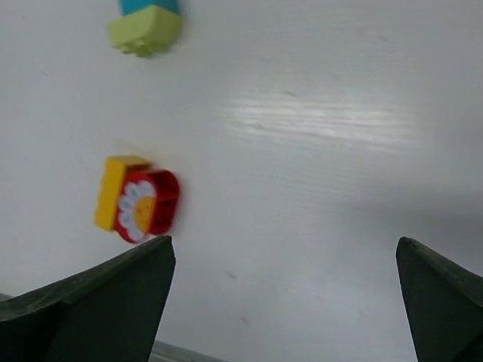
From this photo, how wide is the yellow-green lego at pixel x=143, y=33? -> Looks like 3.4 cm.
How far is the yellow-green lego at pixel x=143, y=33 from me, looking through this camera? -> Close to 29.9 cm.
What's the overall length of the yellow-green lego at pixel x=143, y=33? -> I'd put the yellow-green lego at pixel x=143, y=33 at 5.9 cm.
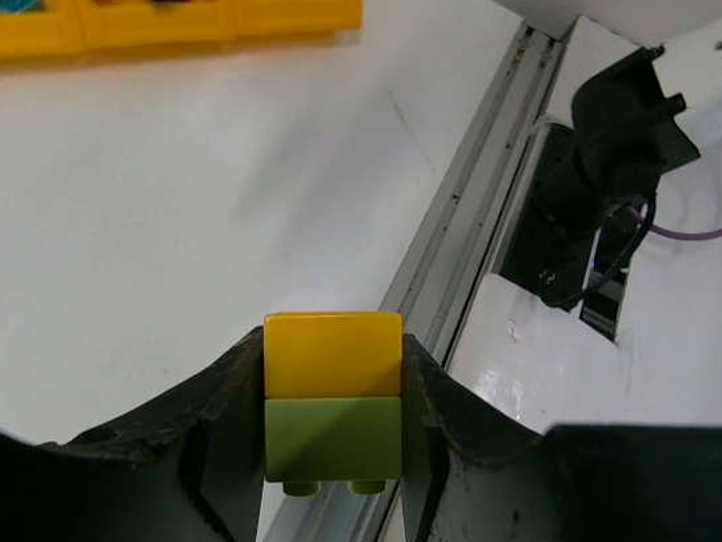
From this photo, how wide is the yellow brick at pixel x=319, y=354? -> Looks like 1.9 cm.
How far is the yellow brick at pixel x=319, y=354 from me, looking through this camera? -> Close to 12.1 cm.
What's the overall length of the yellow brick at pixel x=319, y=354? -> I'd put the yellow brick at pixel x=319, y=354 at 3.2 cm.
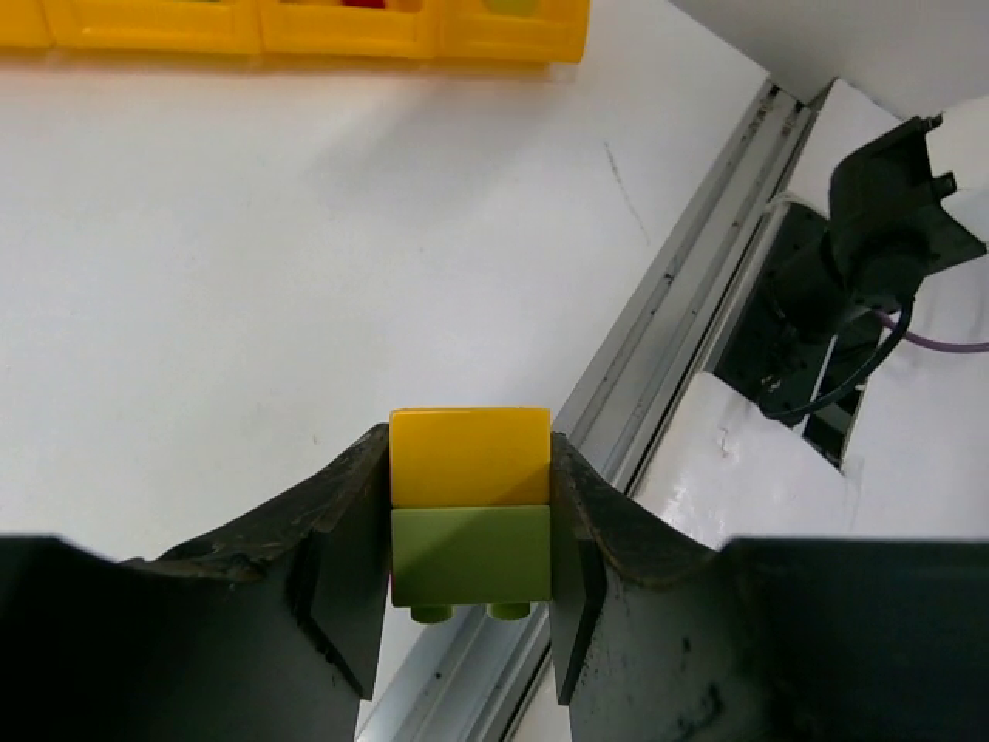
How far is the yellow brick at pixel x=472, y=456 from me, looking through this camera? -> Close to 12.0 cm.
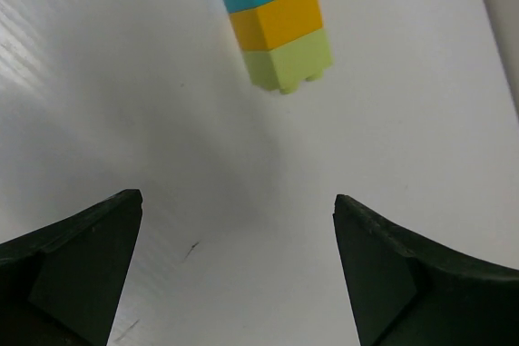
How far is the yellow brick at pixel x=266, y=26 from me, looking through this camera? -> Close to 15.8 cm.
